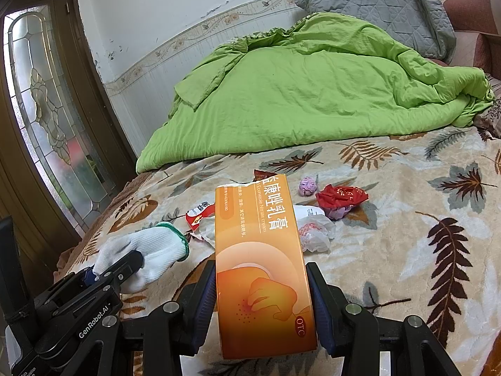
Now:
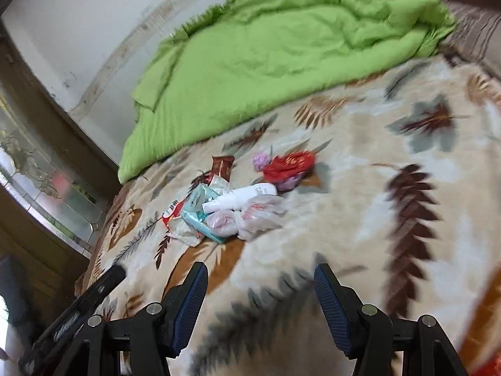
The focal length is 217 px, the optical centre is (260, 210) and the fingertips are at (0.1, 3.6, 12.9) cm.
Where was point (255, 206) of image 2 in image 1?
[312, 225]
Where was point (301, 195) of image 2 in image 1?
[348, 227]
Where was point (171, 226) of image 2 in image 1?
[201, 225]
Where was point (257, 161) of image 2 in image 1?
[304, 186]
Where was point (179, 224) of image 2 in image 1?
[211, 226]
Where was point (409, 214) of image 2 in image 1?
[448, 259]
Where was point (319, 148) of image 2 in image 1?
[365, 188]
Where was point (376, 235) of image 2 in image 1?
[420, 273]
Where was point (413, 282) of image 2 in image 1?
[451, 316]
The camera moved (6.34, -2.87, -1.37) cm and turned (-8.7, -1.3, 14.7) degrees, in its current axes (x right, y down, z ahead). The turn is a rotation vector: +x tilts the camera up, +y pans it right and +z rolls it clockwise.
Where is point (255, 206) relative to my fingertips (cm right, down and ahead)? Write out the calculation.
Match in image 1: (312, 225)
Lens distortion: small
Corrected for the turn = (312, 225) rotated by (8.7, 1.3, -14.7) degrees = (315, 178)
Parallax in x = 315 − 255 = 60 px
Pixels from centre = 315 − 260 = 55 px
Depth = (focal length × move right − pixels from centre × move ahead) ÷ parallax = (217 × 6.34 − 55 × (-1.37)) ÷ 60 = (1375.78 − (-75.35)) ÷ 60 = 1451.13 ÷ 60 = 24.2 cm
Right of the camera = (x − centre x) × depth ÷ focal length = (255 − 260) × 24.2 ÷ 217 = -0.6 cm
Down from the camera = (y − centre y) × depth ÷ focal length = (206 − 210) × 24.2 ÷ 217 = -0.4 cm
Offset = (right, down, depth) − fingertips = (-0.6, -0.4, 24.2) − (0.1, 3.6, 12.9) = (-0.7, -4.0, 11.3) cm
Would closing now pinch that exact spot? no
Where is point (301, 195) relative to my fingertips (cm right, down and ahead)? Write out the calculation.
Match in image 1: (348, 227)
Lens distortion: too large to triangulate
Depth ≈ 26.7 cm
Right of the camera ≈ 5.2 cm
Down from the camera ≈ -1.8 cm
Offset = (right, down, depth) − fingertips = (5.2, -1.8, 26.7) − (0.1, 3.6, 12.9) = (5.1, -5.4, 13.8) cm
Would closing now pinch that exact spot? no
